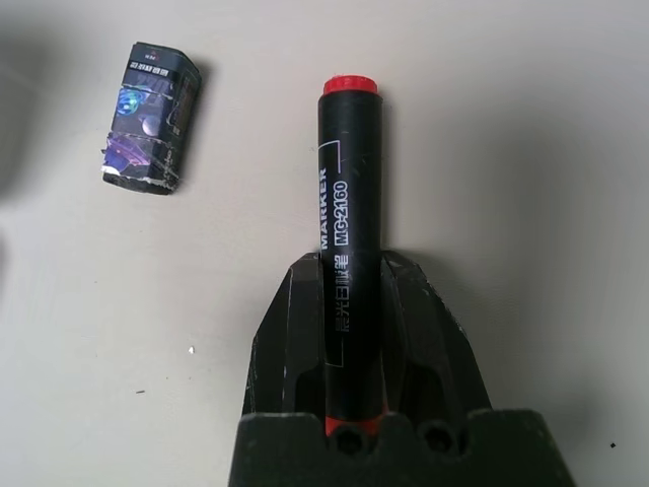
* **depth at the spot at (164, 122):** 119 millimeters
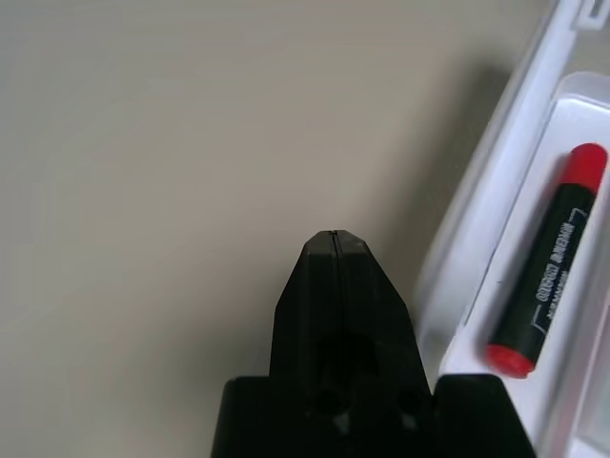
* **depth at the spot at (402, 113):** 213 millimeters
